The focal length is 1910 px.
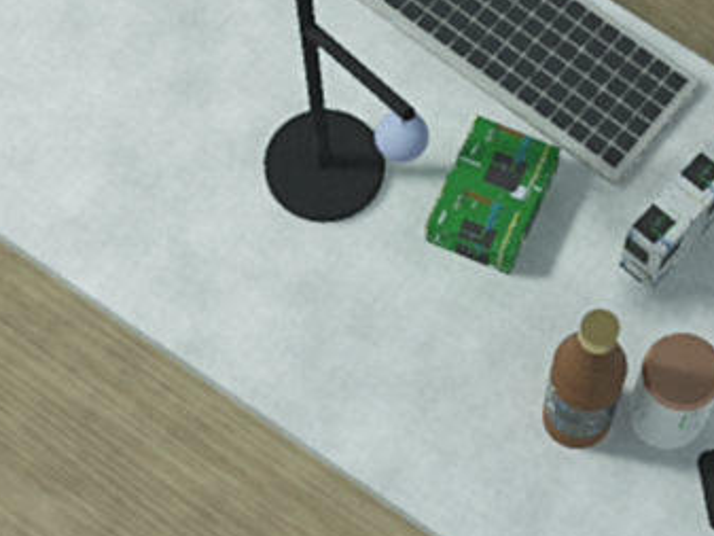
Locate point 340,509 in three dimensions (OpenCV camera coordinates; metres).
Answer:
(-0.022, 0.318, 2.523)

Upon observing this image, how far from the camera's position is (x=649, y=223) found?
1.58m

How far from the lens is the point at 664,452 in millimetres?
1601

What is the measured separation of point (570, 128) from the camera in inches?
66.62

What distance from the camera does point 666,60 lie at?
5.632 feet

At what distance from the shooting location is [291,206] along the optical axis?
66.04 inches

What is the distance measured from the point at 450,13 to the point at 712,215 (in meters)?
0.30

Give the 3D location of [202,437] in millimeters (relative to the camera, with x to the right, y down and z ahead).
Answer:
(-204, 225, 2565)

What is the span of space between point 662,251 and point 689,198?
5.4 centimetres

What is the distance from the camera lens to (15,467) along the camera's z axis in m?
2.56

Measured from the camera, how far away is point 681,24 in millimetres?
2761

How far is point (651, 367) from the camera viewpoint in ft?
4.92

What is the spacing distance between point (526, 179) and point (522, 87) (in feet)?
0.35

